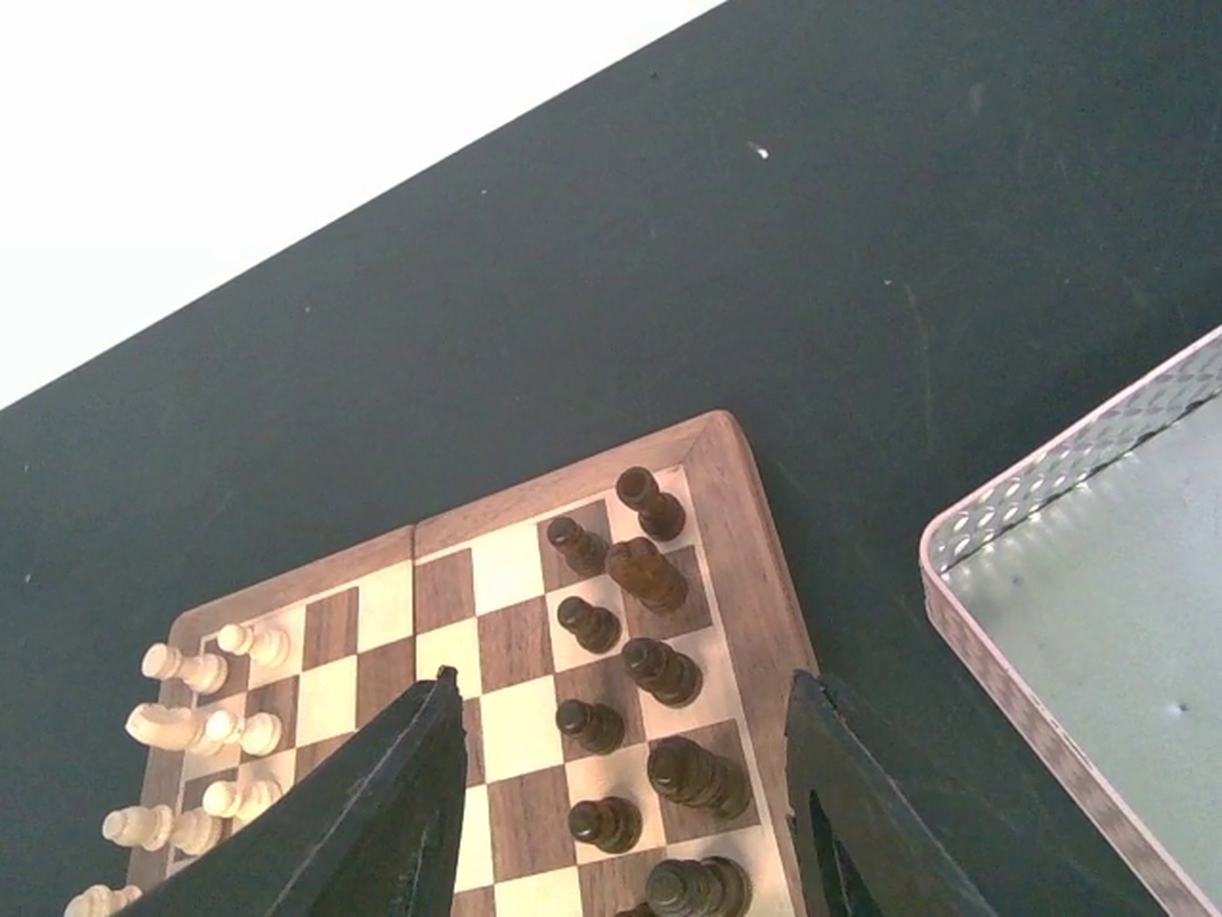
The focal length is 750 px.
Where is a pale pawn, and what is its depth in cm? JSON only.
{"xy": [205, 669], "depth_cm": 32.1}
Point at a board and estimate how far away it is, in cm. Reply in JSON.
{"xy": [461, 591], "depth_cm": 29.5}
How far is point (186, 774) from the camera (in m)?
0.31
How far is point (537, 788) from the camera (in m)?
0.24
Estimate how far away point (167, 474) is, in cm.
46.4
